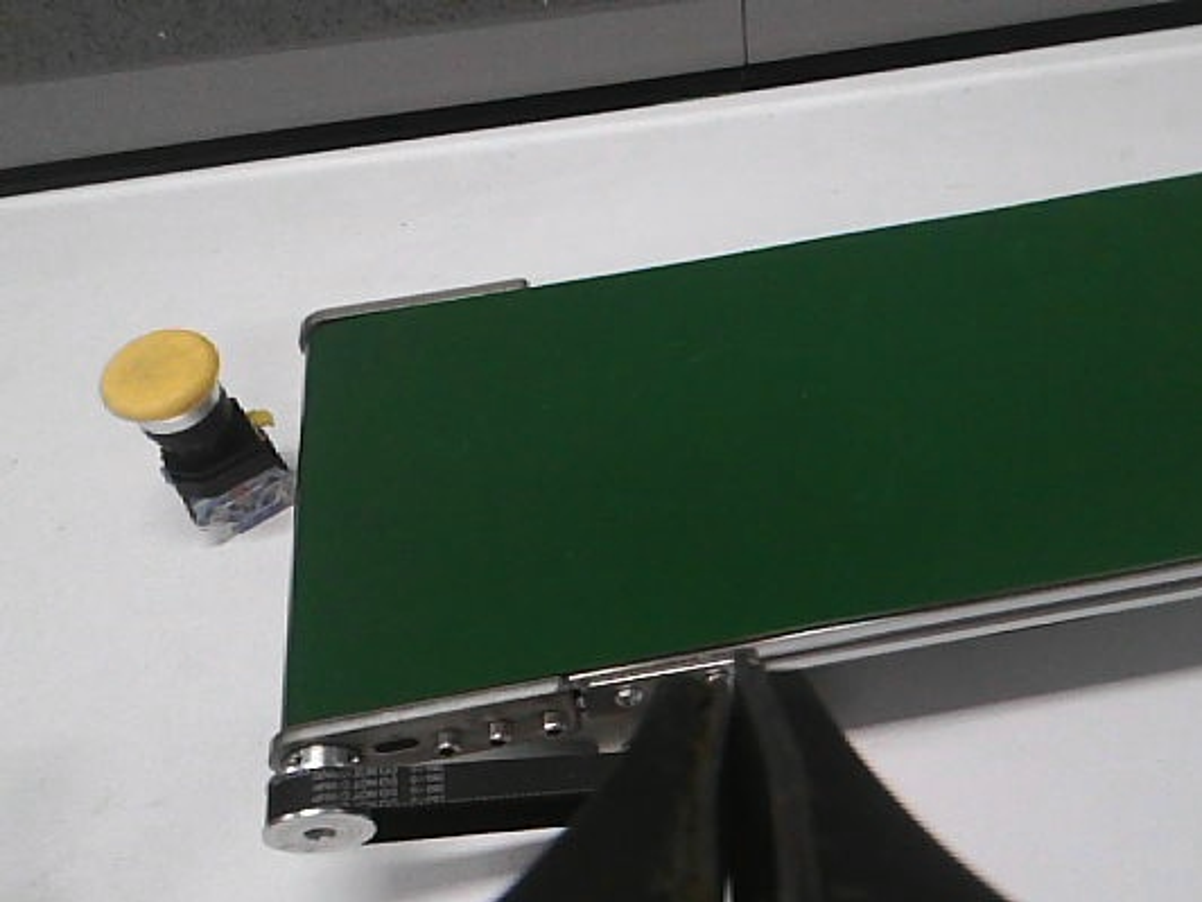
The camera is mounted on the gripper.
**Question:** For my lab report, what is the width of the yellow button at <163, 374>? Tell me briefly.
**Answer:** Probably around 0.037 meters.

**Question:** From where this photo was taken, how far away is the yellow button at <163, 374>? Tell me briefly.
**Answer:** Around 0.368 meters.

